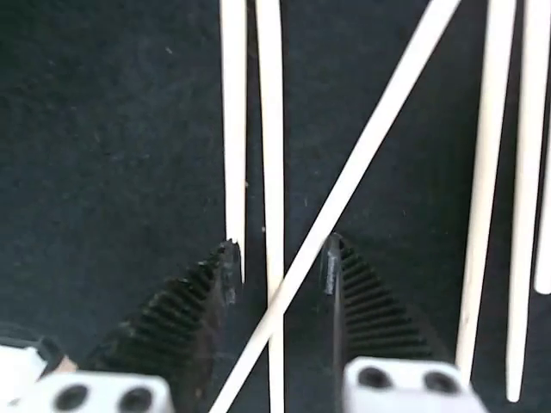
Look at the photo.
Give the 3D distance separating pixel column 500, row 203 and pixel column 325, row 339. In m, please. 0.079 m.
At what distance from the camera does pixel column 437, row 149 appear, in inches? 4.7 in.
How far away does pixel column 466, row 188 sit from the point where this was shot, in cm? 12.6 cm.
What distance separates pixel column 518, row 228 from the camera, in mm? 130 mm.
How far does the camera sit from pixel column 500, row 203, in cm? 12.8 cm.
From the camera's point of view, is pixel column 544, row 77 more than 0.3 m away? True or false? False.
